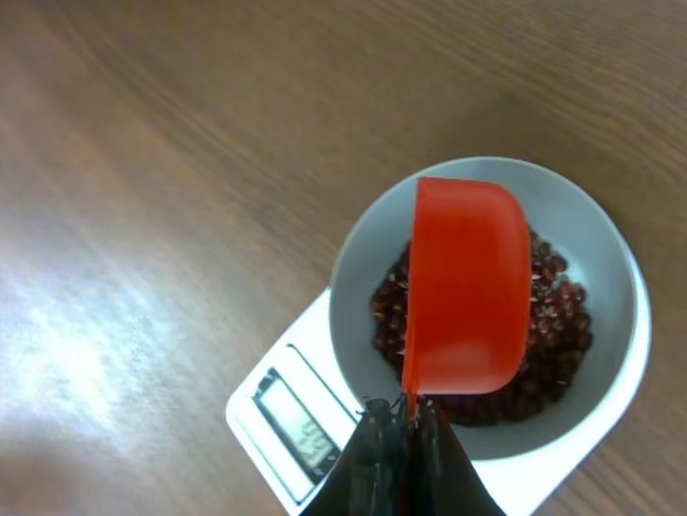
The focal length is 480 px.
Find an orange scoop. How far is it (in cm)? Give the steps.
Pixel: (469, 258)
Opposite edges: (462, 392), (476, 181)
Size in the image = √((476 − 462)² + (392 − 181)²) = 211 px
Actual size ≈ 5.1 cm
Distance from the camera = focal length × actual size / size in the image = 480 × 5.1 / 211 = 11.6 cm
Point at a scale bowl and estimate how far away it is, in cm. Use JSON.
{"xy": [568, 218], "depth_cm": 20.5}
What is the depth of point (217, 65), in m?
0.392
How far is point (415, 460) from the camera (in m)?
0.076
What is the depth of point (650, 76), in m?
0.285
